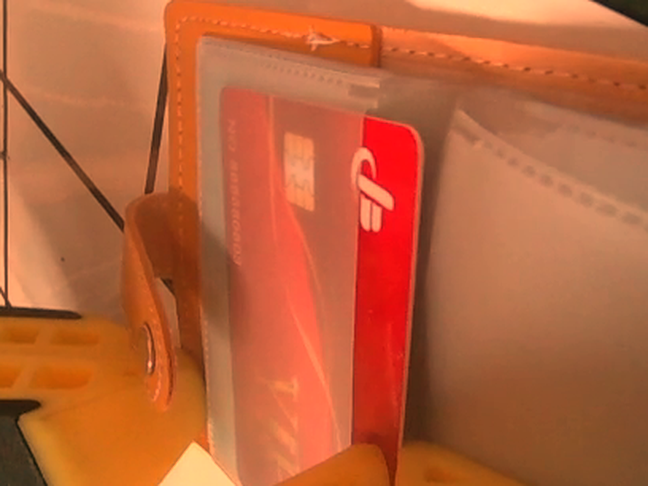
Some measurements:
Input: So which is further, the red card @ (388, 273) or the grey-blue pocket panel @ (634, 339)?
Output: The red card is more distant.
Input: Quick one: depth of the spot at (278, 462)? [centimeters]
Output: About 12.1 centimeters.
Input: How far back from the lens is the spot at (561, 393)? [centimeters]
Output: Roughly 7.0 centimeters.
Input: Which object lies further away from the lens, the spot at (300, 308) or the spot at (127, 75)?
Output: That would be the spot at (127, 75).
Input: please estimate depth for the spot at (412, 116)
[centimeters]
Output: Estimated at 7.9 centimeters.
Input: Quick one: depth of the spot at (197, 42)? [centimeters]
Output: The camera is 11.9 centimeters from the spot at (197, 42).
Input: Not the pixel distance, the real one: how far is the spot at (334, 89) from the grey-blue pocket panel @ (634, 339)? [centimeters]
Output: They're about 5.0 centimeters apart.
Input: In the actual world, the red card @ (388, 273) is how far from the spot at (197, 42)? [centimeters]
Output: About 6.3 centimeters, straight-line.
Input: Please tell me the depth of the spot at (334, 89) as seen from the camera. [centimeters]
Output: Somewhere near 8.7 centimeters.
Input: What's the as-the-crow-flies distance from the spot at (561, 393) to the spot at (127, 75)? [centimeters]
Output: About 12.8 centimeters.
